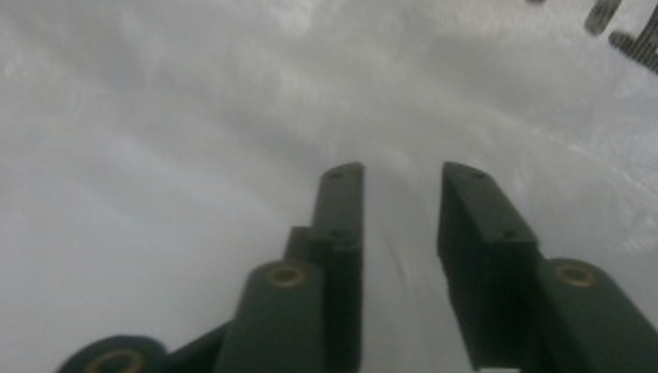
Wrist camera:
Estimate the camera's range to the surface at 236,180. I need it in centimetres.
14.5 centimetres.
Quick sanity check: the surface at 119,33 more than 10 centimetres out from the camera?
Yes.
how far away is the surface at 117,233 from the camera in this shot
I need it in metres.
0.136 metres.
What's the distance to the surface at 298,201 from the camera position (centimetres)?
14.4 centimetres.
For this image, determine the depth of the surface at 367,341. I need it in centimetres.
13.4 centimetres.
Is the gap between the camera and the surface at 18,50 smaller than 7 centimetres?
No.
